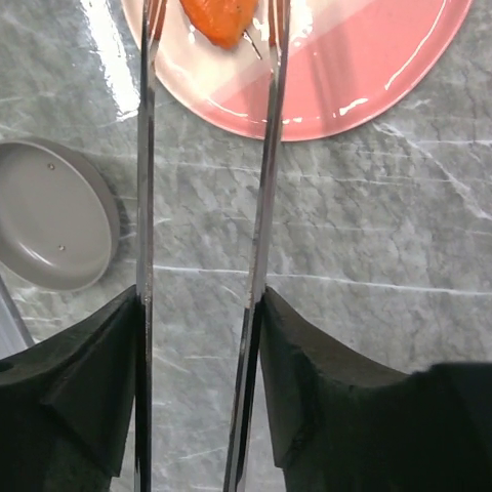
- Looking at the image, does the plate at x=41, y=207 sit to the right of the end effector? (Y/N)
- N
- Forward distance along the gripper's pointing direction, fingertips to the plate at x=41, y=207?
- about 127 mm
